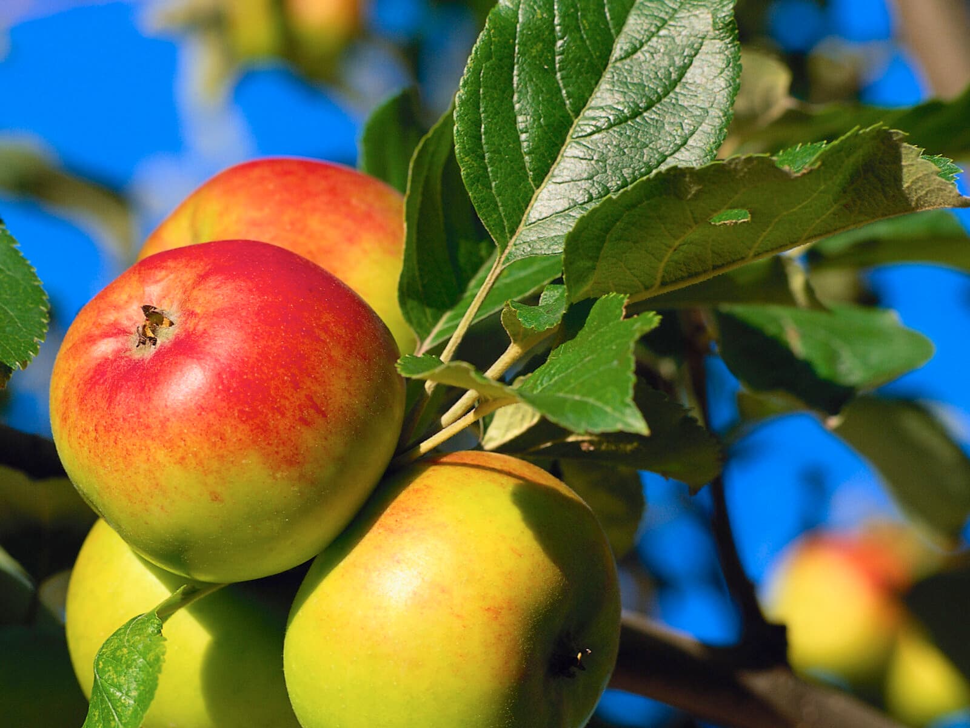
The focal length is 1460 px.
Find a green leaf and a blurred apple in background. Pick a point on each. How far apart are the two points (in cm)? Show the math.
Green leaf: pixel (439, 235), depth ≈ 34.4 cm
Blurred apple in background: pixel (304, 223), depth ≈ 34.5 cm
Gap in the image plane ≈ 3.2 cm
Depth gap = 34.5 - 34.4 = 0.1 cm
Total distance = sqrt(gap in the image plane^2 + depth gap^2) = sqrt(3.2^2 + 0.1^2) = 3.2 cm
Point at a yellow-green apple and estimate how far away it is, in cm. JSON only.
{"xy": [225, 407], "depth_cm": 28.1}
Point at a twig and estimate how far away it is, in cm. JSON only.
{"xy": [727, 556], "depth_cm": 40.9}
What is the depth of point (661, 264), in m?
0.294
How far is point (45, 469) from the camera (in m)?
0.372
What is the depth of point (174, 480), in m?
0.282
